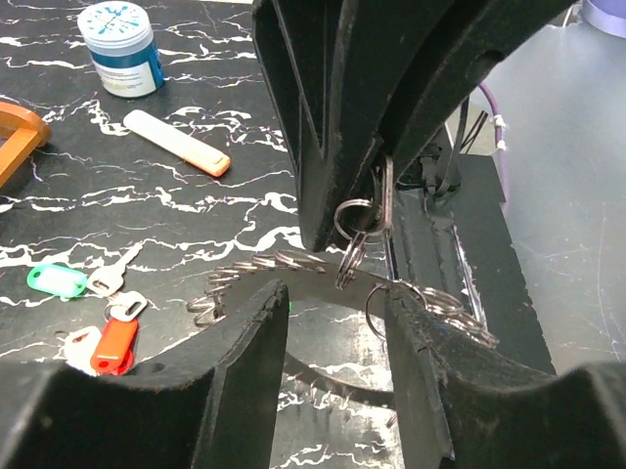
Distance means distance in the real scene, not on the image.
Q: For the log: distance between point (45, 151) and point (311, 238)? Tell me briefly.
A: approx 15.0 inches
Q: For the log: distance between point (159, 334) and point (239, 408)? Tell me briefly.
A: approx 10.8 inches
Q: For the log: distance between point (159, 52) and point (188, 78)? Tell me briefly.
A: approx 2.3 inches
Q: Point (239, 408) is how far from the camera? Tell me briefly.
A: About 3.0 inches.
Q: Tell me if point (311, 238) is farther away than point (159, 334). (Y/N)
A: N.
Q: Is point (45, 151) less than 20 inches away from where the picture was taken? (Y/N)
A: Y.
Q: Point (159, 52): how much farther than point (222, 188)? Answer in a sentence.
A: It's 4.1 inches farther away.
Q: I want to know how far point (188, 78) is from the camera. Tell me briefly.
A: Close to 19.3 inches.
